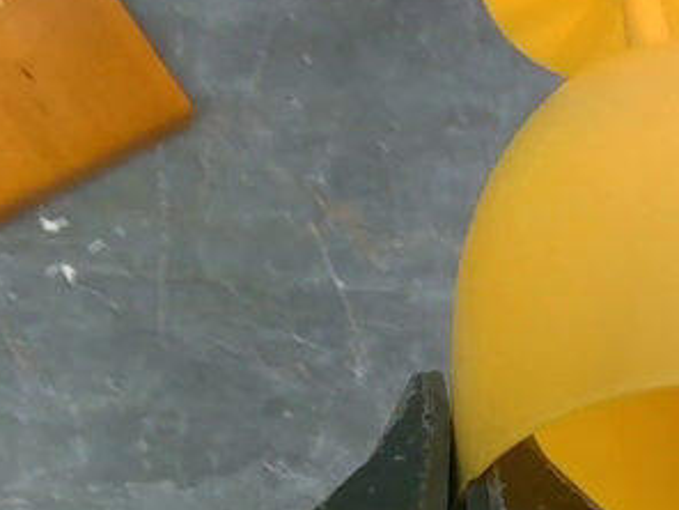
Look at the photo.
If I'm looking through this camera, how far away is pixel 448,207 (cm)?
51.6 cm
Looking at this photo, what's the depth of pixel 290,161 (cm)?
51.5 cm
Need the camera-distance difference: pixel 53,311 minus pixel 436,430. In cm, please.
36.2 cm
